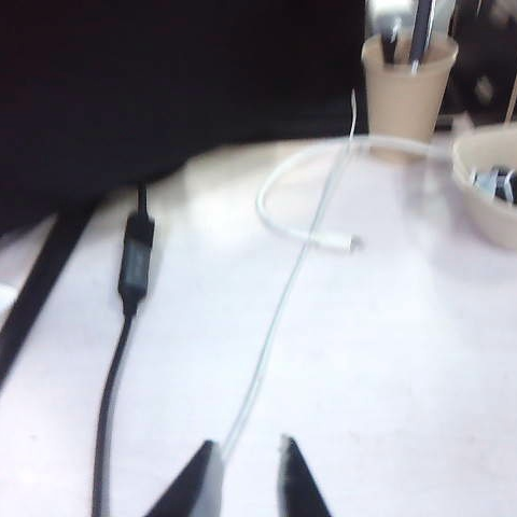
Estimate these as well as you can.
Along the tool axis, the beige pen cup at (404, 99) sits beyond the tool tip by 13.3 in.
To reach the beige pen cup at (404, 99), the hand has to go right.
